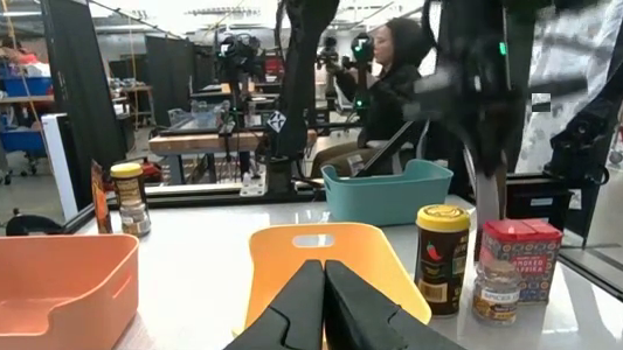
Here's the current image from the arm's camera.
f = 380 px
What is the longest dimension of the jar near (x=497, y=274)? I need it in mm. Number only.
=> 65
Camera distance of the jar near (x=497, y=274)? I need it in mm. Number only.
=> 360
